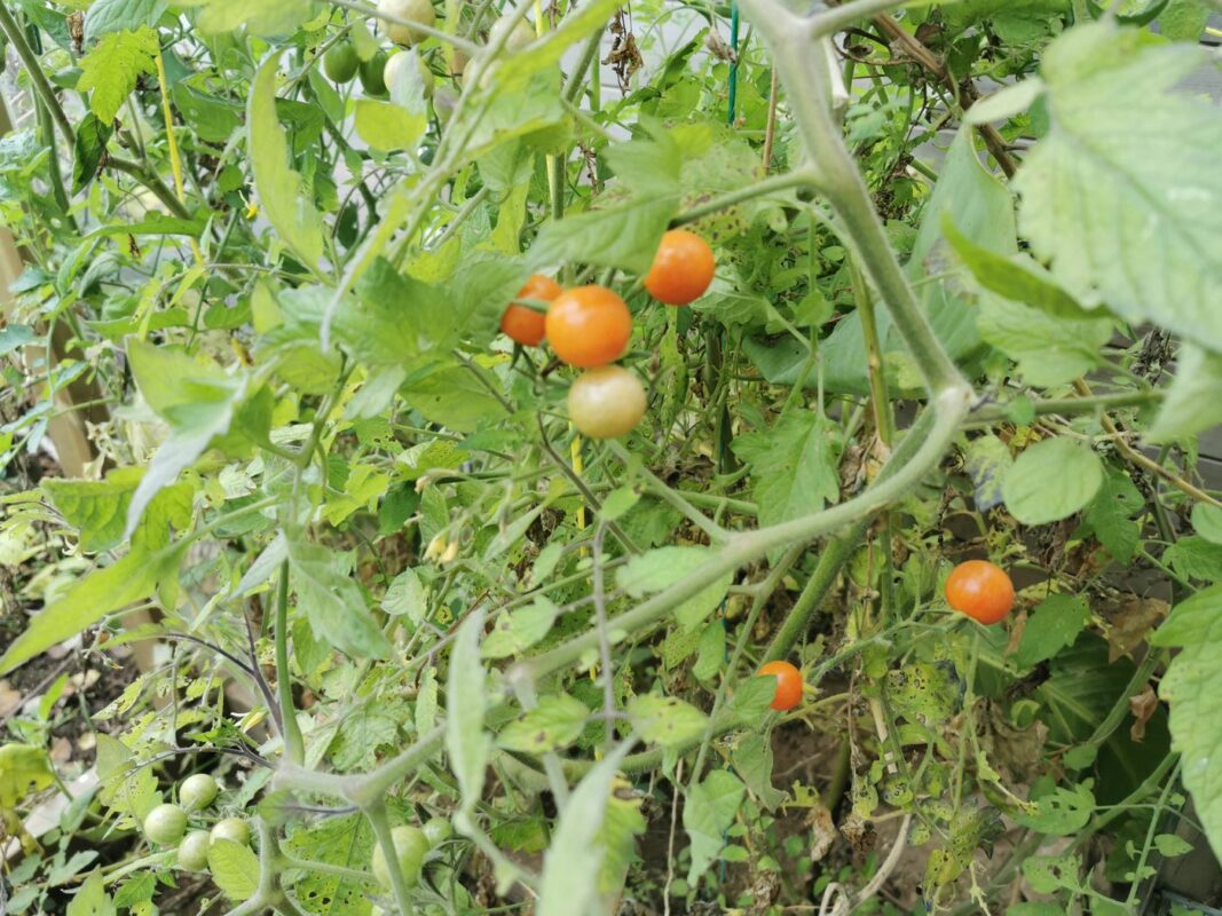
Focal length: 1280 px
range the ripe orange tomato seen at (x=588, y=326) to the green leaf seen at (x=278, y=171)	5 inches
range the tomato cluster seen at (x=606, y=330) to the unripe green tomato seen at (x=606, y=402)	1 inch
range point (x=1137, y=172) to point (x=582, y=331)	6 inches
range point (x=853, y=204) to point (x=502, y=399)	6 inches
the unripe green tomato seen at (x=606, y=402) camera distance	16 inches
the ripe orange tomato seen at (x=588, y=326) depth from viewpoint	15 inches
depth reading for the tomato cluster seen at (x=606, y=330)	15 inches
